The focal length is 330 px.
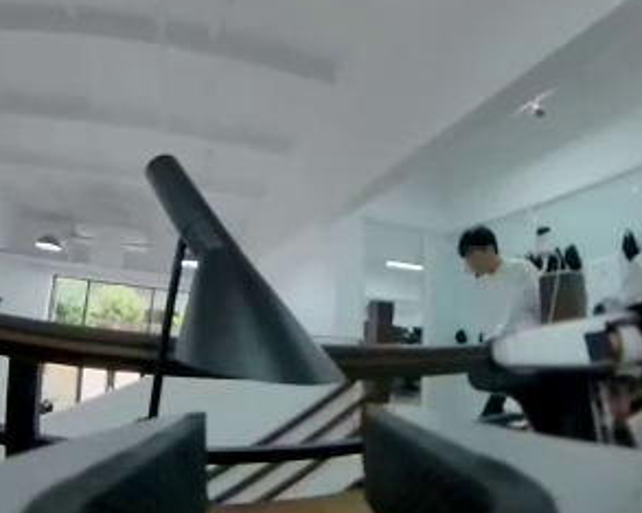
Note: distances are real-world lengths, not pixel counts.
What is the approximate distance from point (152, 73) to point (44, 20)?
1336 millimetres

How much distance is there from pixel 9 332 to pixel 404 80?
113.78 inches

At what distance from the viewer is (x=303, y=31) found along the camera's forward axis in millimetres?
2953

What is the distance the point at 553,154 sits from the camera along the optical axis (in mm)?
3167

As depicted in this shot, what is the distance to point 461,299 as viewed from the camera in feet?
13.96

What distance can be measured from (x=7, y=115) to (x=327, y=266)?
494.3 cm

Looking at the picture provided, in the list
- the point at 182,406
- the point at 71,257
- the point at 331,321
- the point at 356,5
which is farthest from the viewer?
the point at 71,257

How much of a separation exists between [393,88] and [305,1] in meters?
1.18

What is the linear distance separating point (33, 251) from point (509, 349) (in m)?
7.75

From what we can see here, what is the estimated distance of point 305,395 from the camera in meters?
2.34

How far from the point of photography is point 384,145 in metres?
2.72

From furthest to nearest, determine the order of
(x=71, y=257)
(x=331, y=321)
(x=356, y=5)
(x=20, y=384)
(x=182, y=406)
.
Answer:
(x=71, y=257), (x=331, y=321), (x=356, y=5), (x=182, y=406), (x=20, y=384)

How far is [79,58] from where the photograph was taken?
2786mm

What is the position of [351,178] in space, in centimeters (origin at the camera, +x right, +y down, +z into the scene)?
(30.8, -76.0, 319.6)

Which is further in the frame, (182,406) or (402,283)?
(402,283)

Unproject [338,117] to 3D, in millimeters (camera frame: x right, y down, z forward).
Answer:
(222, -1572, 3581)

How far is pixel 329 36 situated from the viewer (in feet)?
9.90

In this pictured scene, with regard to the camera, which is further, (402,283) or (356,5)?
(402,283)

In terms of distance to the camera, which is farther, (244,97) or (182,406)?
(244,97)

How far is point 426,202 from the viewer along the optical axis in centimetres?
451.9

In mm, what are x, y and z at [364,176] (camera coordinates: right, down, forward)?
(407, -727, 2973)

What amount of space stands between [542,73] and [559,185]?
2100mm

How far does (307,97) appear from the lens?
151.50 inches
